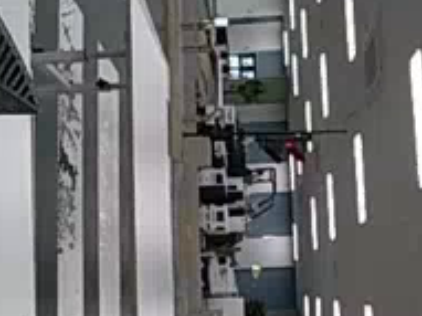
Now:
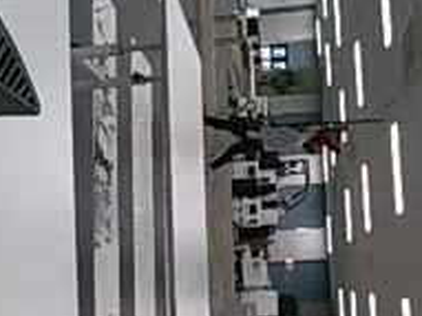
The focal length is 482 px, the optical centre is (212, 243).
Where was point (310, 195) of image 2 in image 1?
[276, 203]
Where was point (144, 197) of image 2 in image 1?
[110, 203]
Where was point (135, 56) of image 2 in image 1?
[102, 62]
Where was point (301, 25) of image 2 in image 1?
[269, 36]
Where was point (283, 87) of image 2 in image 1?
[250, 96]
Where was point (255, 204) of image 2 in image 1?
[222, 211]
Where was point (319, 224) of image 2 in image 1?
[285, 231]
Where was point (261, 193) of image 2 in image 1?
[229, 200]
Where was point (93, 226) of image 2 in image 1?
[57, 232]
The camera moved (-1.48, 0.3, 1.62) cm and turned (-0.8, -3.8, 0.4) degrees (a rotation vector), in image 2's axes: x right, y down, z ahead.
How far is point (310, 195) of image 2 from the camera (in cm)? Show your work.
Match in image 1: (276, 203)
Lens distortion: small
Without the rotation = (276, 203) rotated by (0.8, 3.8, -0.4) degrees = (309, 195)
Shift in x = 309 - 310 = -1 px, too small to triangulate
Estimated depth ≈ 1211.6 cm
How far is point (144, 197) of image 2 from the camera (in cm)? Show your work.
Match in image 1: (110, 203)
Lens distortion: small
Without the rotation = (110, 203) rotated by (0.8, 3.8, -0.4) degrees = (143, 197)
Shift in x = 143 - 144 = -1 px, too small to triangulate
Estimated depth ≈ 374.5 cm
